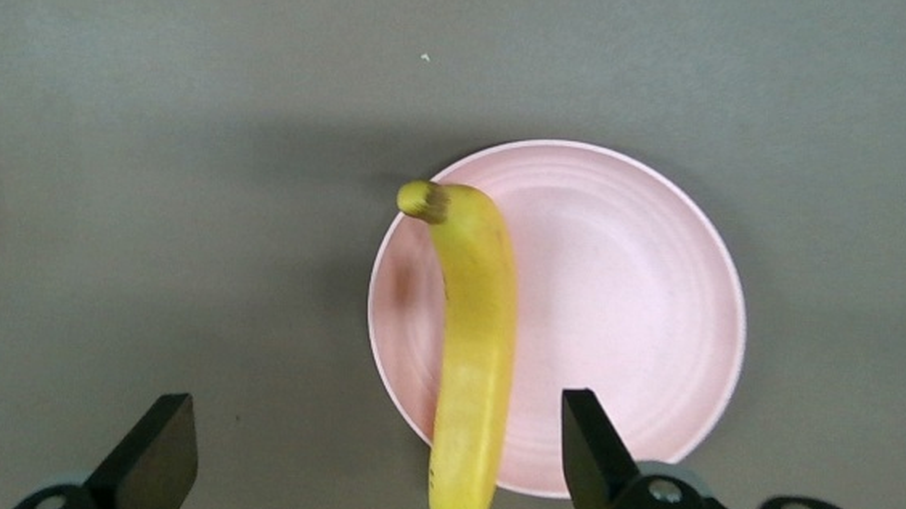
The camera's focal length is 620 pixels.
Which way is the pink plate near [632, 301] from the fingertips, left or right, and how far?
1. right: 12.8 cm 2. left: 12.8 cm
1
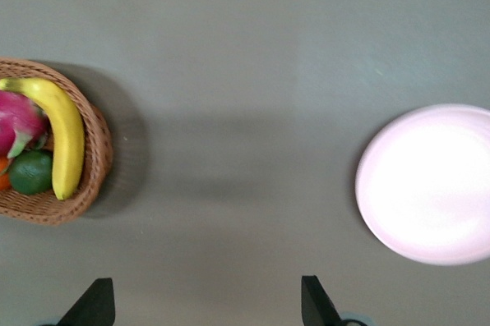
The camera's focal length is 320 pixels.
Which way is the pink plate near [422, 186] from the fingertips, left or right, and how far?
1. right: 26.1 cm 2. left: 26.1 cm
1
